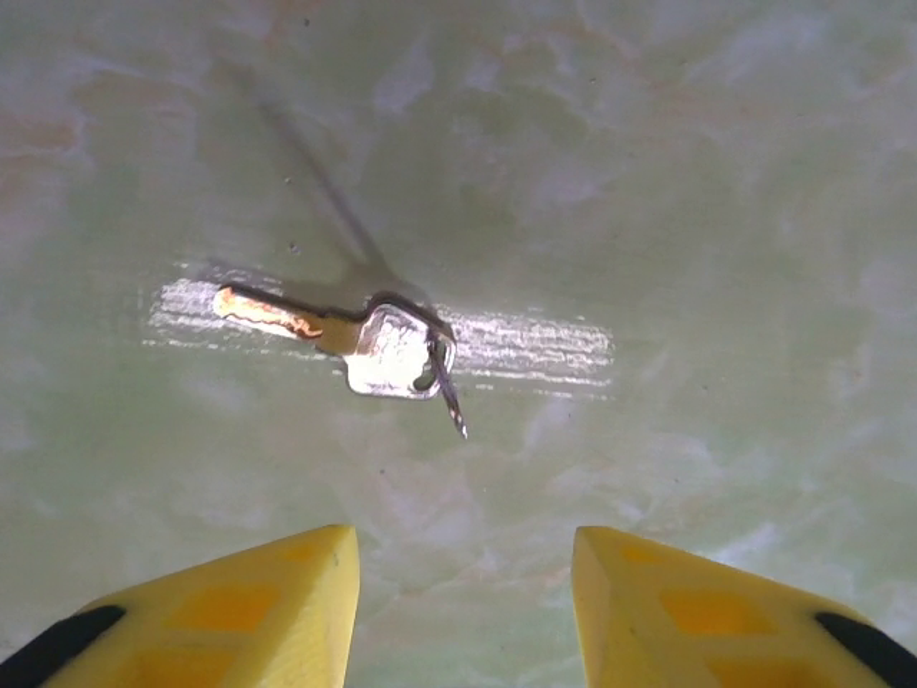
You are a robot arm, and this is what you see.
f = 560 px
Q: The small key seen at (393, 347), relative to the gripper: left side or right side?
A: left
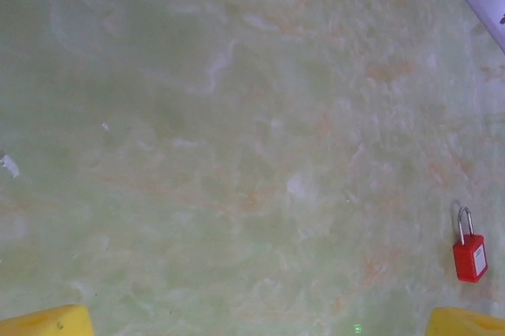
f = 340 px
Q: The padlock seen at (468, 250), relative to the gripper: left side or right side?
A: right
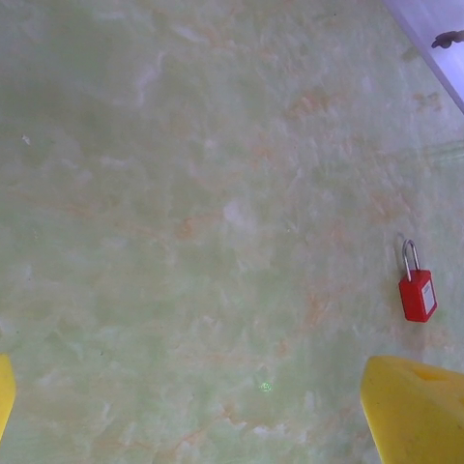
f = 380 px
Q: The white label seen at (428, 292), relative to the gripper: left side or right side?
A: right
